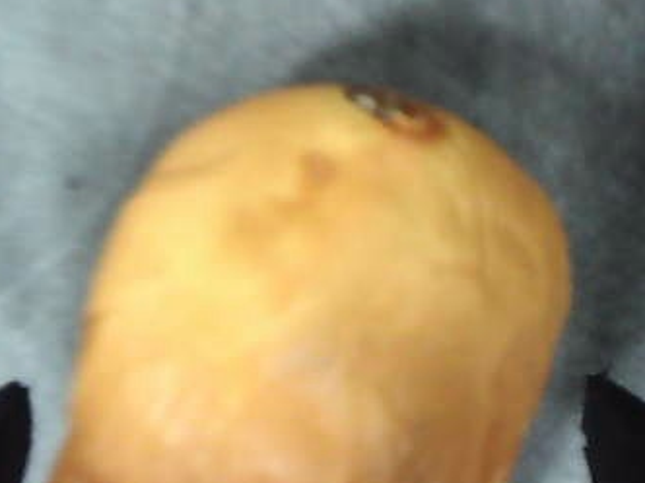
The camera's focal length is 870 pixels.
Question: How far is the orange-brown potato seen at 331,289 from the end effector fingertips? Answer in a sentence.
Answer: The distance from the fingertips to the orange-brown potato seen at 331,289 is 5.1 centimetres.

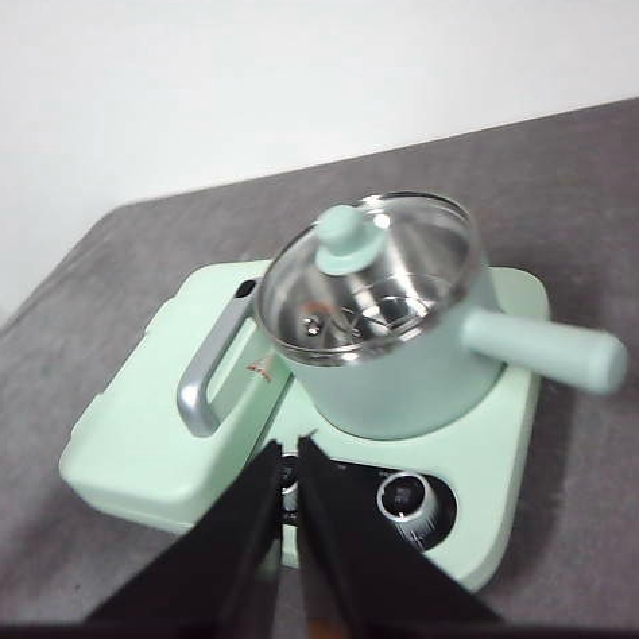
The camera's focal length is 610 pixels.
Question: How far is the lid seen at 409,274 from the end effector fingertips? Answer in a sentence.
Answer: The distance from the fingertips to the lid seen at 409,274 is 33.7 centimetres.

